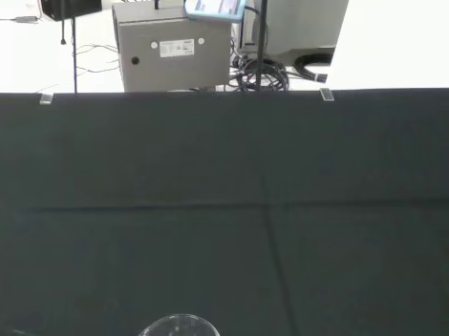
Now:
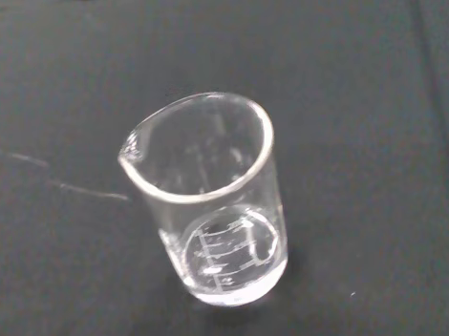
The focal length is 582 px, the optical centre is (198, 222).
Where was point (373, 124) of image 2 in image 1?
[257, 322]
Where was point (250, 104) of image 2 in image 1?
[209, 321]
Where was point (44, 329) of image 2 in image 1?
out of view
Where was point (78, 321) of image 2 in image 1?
out of view
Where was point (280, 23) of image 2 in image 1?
[194, 246]
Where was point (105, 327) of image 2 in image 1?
out of view
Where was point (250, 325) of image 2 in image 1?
out of view
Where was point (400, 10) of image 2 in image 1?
[266, 247]
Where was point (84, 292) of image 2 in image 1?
out of view
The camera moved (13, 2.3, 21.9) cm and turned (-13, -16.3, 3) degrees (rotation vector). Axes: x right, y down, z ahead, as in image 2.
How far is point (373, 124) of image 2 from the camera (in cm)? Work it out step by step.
Match in image 1: (257, 322)
Lens distortion: small
Without the rotation = (257, 322) rotated by (13, 16.3, -3) degrees = (435, 183)
Disparity in x = 435 − 373 = 62 px
Pixels from centre = 435 − 198 = 237 px
Depth = (focal length × move right − pixels from centre × move ahead) ÷ disparity = (582 × 13 − 237 × 21.9) ÷ 62 = (7566 − 5190.3) ÷ 62 = 2375.7 ÷ 62 = 38.3 cm
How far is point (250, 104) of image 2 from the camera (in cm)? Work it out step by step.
Match in image 1: (209, 321)
Lens distortion: small
Without the rotation = (209, 321) rotated by (13, 16.3, -3) degrees = (382, 183)
Disparity in x = 382 − 250 = 132 px
Pixels from centre = 382 − 198 = 184 px
Depth = (focal length × move right − pixels from centre × move ahead) ÷ disparity = (582 × 13 − 184 × 21.9) ÷ 132 = (7566 − 4029.6) ÷ 132 = 3536.4 ÷ 132 = 26.8 cm
